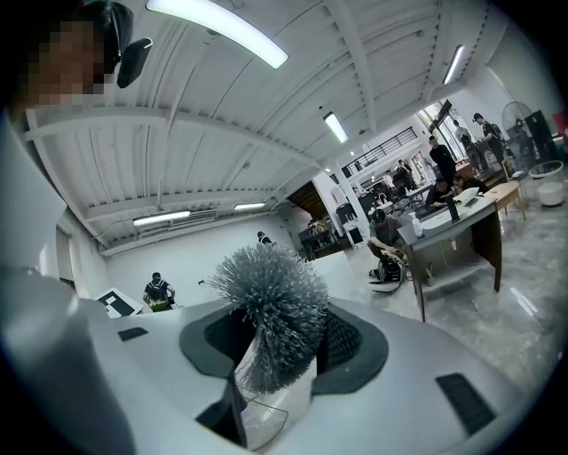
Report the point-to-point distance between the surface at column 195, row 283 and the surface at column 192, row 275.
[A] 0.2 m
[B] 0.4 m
[A] 0.2 m
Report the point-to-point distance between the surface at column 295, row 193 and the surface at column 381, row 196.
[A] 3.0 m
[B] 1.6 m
[A] 3.0 m
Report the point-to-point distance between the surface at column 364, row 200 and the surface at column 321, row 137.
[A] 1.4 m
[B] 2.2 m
[B] 2.2 m
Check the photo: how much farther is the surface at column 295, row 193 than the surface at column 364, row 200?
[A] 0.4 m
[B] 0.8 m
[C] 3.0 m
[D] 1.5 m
[D] 1.5 m
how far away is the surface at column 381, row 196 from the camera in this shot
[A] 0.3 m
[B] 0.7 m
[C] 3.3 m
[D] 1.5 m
[C] 3.3 m
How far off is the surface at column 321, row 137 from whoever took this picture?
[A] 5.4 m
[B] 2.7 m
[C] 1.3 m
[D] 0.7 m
[B] 2.7 m
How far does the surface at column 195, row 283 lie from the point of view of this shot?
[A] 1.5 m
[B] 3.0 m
[B] 3.0 m
